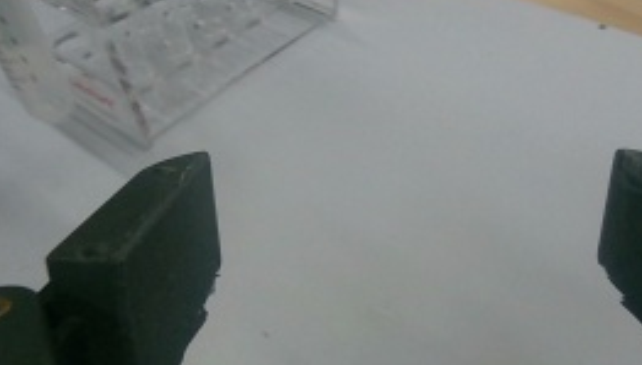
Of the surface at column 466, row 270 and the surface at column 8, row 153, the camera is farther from the surface at column 8, row 153.
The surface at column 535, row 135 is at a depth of 26.3 cm.
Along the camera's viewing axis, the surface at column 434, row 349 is 19.0 cm out.
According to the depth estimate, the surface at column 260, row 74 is 31.1 cm from the camera.
